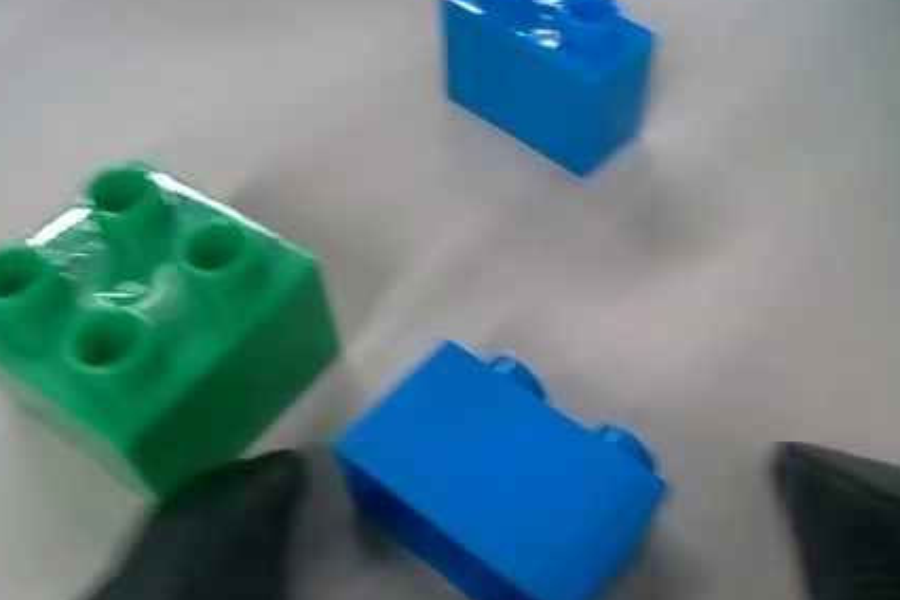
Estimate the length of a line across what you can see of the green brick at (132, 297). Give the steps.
Real size ≈ 3.6 cm
Opposite edges: (56, 221), (264, 428)
Apparent size = √((264 − 56)² + (428 − 221)²) = 293 px
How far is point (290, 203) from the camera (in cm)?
13.3
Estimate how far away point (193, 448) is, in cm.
9.9
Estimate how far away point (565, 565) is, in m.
0.086
